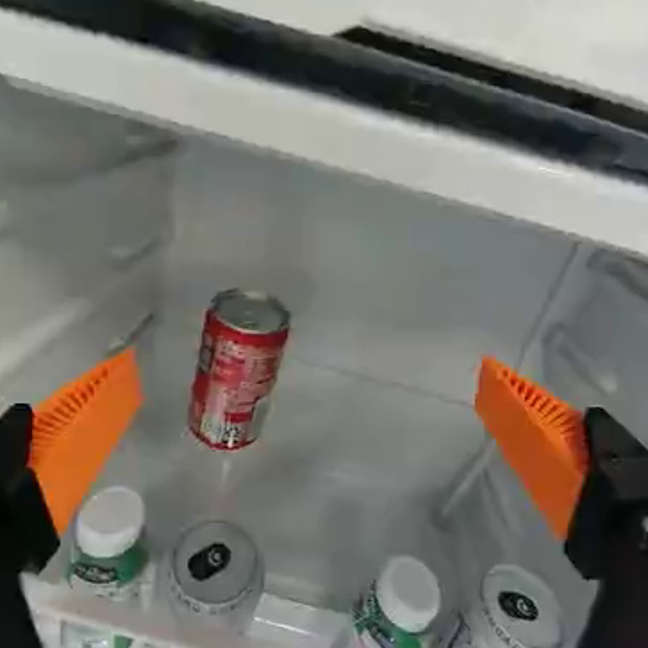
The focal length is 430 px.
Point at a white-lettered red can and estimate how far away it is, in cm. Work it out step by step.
Location: (236, 373)
Edge pixels: (216, 448), (255, 292)
Apparent size = sqrt((255 - 216)^2 + (448 - 292)^2) = 161 px
Real size ≈ 11.3 cm
Depth = focal length * real size / apparent size = 430 * 11.3 / 161 = 30.2 cm
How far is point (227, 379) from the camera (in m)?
0.278
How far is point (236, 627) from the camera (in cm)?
23.3
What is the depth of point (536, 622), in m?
0.266
